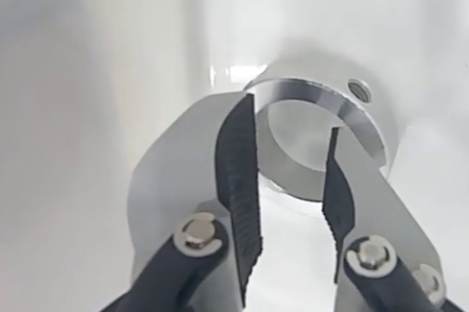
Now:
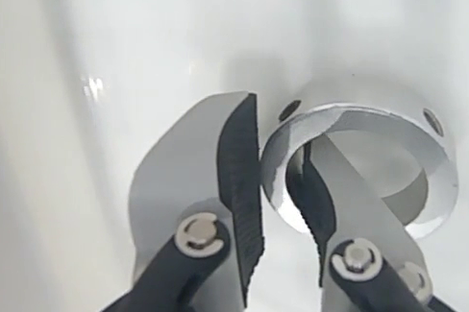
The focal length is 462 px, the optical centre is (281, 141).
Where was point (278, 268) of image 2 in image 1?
hidden
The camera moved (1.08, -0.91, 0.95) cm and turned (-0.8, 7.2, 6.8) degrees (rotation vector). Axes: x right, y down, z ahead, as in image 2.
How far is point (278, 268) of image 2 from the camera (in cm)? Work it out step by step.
Match in image 1: hidden, so can't triangulate
Estimated depth ≈ 16.8 cm
